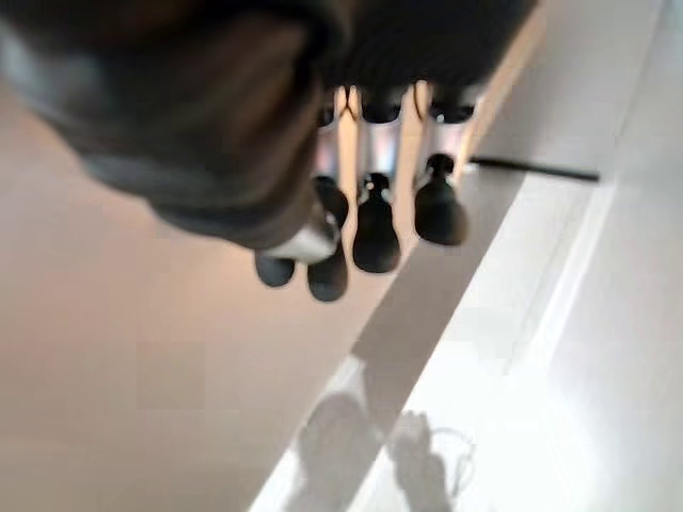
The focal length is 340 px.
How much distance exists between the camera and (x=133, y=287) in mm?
170

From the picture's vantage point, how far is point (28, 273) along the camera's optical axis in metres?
0.146

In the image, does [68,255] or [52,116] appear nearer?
[52,116]

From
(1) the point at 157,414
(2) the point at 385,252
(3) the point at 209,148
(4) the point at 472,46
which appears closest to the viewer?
(3) the point at 209,148

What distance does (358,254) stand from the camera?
0.123 meters

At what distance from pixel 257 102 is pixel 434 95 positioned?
0.298ft

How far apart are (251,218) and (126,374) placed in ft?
0.497

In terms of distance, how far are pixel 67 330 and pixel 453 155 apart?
0.617 feet

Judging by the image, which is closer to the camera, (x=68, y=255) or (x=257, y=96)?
(x=257, y=96)

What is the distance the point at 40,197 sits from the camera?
0.474ft

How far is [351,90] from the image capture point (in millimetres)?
148

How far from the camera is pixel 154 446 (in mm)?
180

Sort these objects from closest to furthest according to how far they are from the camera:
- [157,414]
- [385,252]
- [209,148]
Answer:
[209,148] → [385,252] → [157,414]

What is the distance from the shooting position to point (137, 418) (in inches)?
6.91

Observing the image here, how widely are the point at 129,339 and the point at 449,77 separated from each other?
177 mm

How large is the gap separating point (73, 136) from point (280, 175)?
0.108 feet

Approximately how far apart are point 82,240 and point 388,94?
14.7 cm

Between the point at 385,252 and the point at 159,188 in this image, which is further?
the point at 385,252

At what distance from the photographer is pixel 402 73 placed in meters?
0.084

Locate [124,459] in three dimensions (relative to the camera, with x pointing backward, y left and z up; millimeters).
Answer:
(-171, 101, -95)

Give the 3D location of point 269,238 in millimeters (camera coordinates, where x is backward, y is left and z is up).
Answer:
(-74, 12, 8)

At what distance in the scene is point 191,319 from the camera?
188mm

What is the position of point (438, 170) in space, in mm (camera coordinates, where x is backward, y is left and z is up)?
(-139, -46, 42)
